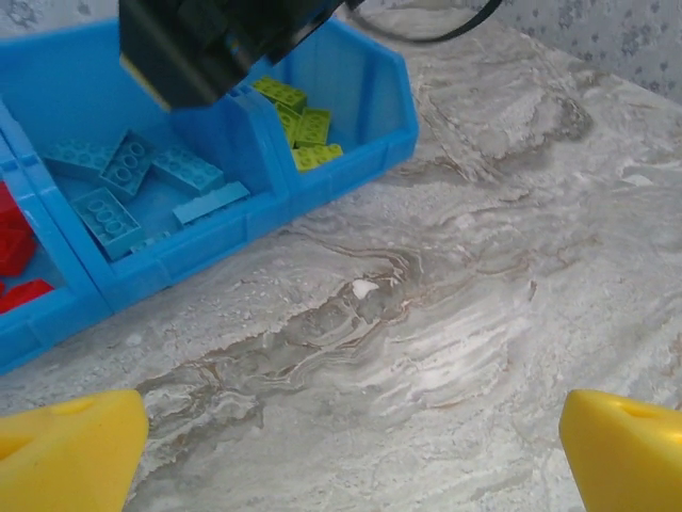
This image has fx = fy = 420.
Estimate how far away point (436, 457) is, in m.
0.271
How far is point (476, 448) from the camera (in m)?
0.277
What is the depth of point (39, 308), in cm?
25.3
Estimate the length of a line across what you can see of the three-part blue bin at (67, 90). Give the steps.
Physical span ≈ 31.3 cm
Edge pixels: (19, 195), (414, 105)
Span in the image = sqrt((414 - 19)^2 + (195 - 105)^2) = 405 px
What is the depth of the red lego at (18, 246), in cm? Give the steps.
Physical span ≈ 3.6 cm
Edge pixels: (18, 229), (18, 275)
Span in the image = 275 - 229 = 46 px
Depth = focal length * physical span / span in the image = 420 * 3.6 / 46 = 32.9 cm
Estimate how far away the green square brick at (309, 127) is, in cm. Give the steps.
Physical span ≈ 3.4 cm
Edge pixels: (299, 125), (328, 131)
Span in the image = sqrt((328 - 299)^2 + (131 - 125)^2) = 30 px
Depth = focal length * physical span / span in the image = 420 * 3.4 / 30 = 47.6 cm
